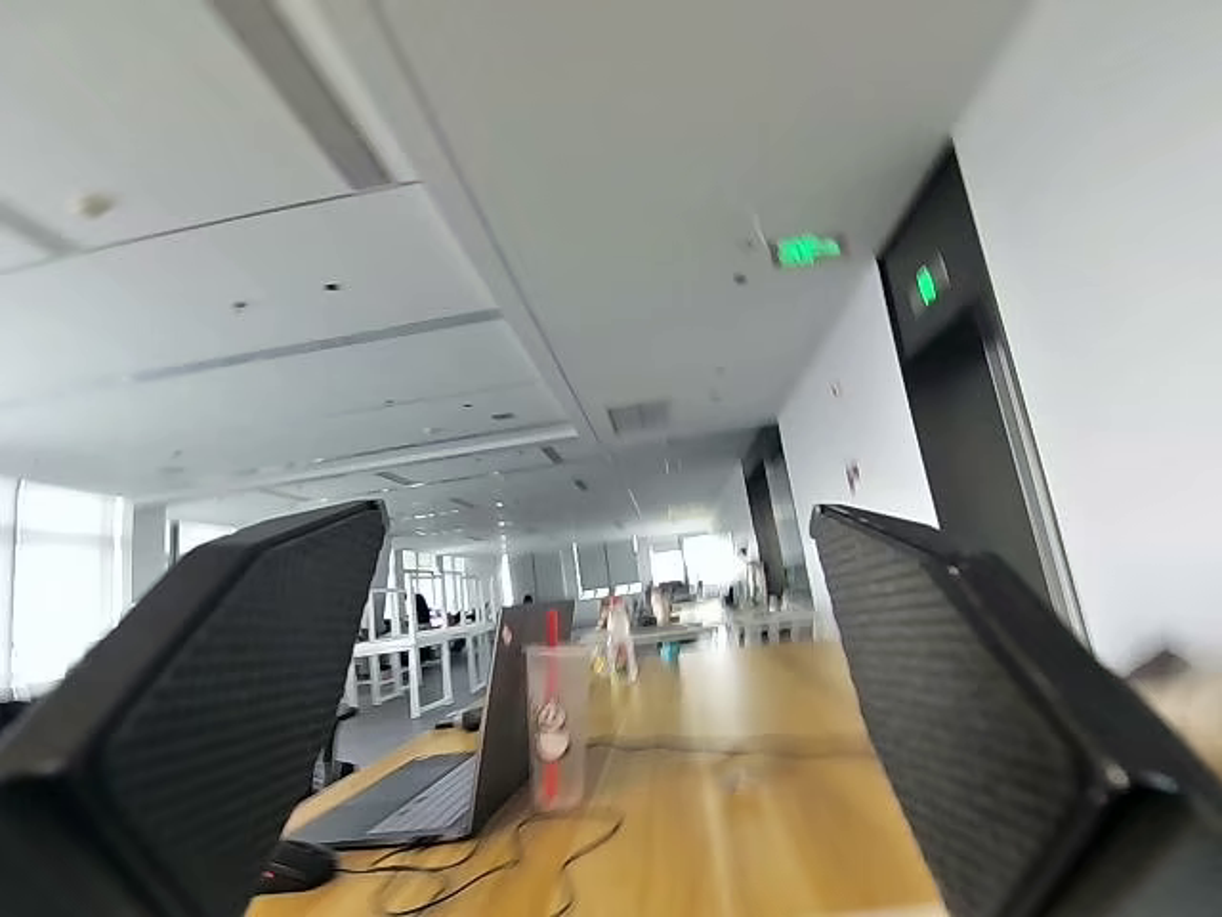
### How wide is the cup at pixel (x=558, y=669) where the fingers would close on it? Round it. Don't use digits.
Seven centimetres

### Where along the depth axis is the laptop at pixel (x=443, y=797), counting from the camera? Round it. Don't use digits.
Sixty-eight centimetres

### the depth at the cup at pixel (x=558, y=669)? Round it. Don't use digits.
Sixty-six centimetres

